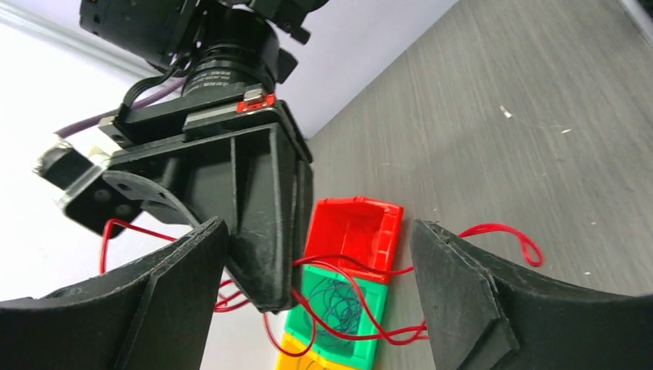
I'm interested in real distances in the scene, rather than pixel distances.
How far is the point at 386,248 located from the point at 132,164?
1.332 ft

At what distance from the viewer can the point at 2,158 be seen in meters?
0.617

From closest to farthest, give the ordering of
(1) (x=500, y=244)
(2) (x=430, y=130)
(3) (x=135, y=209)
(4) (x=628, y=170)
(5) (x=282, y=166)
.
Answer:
(5) (x=282, y=166) < (3) (x=135, y=209) < (4) (x=628, y=170) < (1) (x=500, y=244) < (2) (x=430, y=130)

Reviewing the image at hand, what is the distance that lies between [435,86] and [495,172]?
221 mm

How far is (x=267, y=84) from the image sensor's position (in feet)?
0.716

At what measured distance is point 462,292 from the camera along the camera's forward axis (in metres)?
0.094

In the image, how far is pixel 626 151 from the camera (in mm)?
333

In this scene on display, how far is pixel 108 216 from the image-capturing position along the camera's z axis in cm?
22.3

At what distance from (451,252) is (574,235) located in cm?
33.0

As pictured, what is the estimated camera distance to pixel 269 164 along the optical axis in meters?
0.168

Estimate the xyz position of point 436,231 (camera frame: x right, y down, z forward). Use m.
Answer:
(0.039, 0.017, 0.124)

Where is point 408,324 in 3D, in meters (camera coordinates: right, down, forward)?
(0.116, 0.197, 0.490)

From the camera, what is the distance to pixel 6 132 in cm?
63.8

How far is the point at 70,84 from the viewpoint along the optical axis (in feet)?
2.419

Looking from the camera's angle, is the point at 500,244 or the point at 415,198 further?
the point at 415,198

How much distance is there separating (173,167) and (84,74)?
78.0 cm

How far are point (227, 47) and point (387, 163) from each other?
0.465 meters

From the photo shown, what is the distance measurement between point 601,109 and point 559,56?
0.098m

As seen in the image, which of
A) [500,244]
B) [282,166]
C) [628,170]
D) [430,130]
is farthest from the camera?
[430,130]

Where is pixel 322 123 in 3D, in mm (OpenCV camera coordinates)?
(-12, -172, 974)

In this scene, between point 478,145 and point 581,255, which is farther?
point 478,145

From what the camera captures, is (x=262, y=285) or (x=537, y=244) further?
(x=537, y=244)

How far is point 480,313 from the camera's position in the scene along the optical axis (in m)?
0.084
